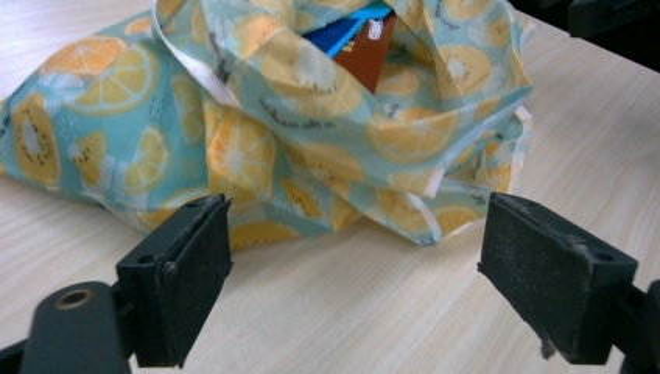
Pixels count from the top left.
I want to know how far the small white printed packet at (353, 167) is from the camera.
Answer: No small white printed packet in view, so I can't say.
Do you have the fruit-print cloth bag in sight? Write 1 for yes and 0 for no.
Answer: 1
